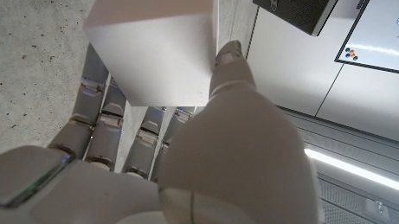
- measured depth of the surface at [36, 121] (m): 0.40
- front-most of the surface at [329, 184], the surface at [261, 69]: surface at [329, 184]
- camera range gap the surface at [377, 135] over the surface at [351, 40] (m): 0.44
